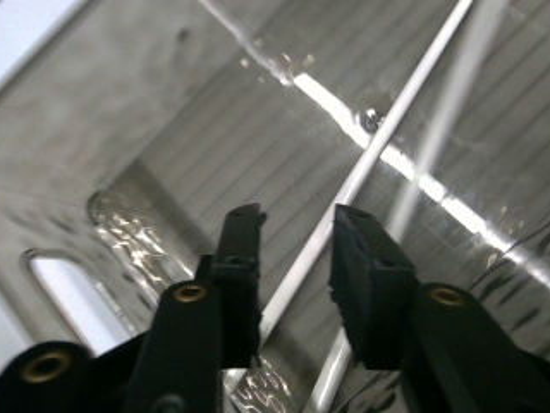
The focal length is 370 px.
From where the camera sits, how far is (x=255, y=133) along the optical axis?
0.178m

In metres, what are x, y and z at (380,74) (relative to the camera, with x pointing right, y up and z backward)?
(0.047, 0.059, -0.170)

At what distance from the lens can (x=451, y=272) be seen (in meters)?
0.153

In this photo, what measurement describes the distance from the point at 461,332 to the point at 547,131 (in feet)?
0.440

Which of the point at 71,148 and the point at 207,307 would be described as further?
the point at 71,148

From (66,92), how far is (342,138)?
0.113m

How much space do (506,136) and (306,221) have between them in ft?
0.291

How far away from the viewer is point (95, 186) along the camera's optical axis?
18.3 centimetres

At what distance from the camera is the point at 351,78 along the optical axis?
0.172 meters

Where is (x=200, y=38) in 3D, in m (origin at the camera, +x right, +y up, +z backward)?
(-0.033, 0.074, -0.162)

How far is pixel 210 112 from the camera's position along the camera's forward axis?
0.184 meters

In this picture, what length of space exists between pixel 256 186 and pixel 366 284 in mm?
106

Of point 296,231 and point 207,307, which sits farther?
point 296,231

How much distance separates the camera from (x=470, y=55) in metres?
0.164

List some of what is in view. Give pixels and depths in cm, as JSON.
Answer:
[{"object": "thin white chopstick", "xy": [375, 147], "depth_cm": 16.5}]

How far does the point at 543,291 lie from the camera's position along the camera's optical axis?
14.6cm

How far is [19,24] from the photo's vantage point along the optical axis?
0.713ft

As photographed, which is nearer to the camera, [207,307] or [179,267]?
[207,307]
